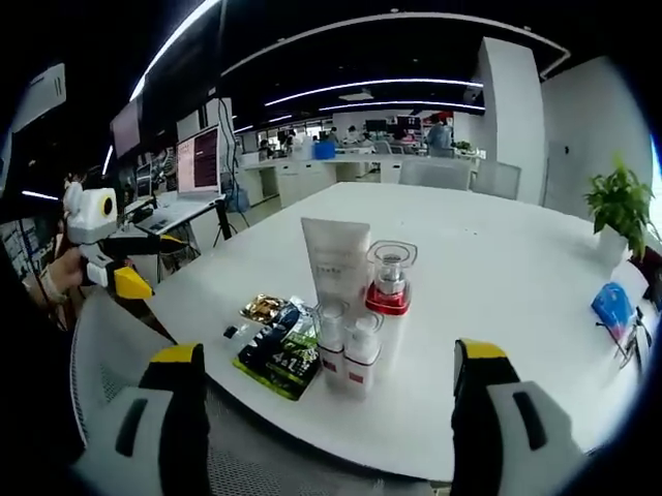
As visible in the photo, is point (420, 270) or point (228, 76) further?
point (228, 76)

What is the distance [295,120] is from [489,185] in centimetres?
528.1

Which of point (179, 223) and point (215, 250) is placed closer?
point (179, 223)

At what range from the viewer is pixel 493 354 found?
0.227ft

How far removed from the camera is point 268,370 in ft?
0.786

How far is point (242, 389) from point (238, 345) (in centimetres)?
7.7

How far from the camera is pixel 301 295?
38.1 cm

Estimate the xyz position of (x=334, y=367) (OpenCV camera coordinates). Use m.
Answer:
(0.005, 0.116, 0.191)

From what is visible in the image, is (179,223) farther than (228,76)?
No

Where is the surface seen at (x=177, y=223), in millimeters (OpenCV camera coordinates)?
(-410, -66, 485)

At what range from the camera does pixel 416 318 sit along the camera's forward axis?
0.300 m

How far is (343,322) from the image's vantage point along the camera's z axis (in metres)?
0.166

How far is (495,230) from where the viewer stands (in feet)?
1.737

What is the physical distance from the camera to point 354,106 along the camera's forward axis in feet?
16.337

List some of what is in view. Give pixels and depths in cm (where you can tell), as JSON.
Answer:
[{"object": "white table", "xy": [497, 269], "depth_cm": 37.1}, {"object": "grey mesh chair", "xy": [114, 351]}, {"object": "blue packet", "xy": [611, 307]}, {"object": "clear cap", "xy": [390, 277]}, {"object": "white tube", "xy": [335, 258], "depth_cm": 18.0}, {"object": "potted plant", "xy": [612, 204]}]

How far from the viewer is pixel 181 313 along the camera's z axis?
1.129 ft

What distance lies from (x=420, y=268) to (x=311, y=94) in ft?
18.715

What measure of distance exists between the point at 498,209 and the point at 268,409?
0.994 meters
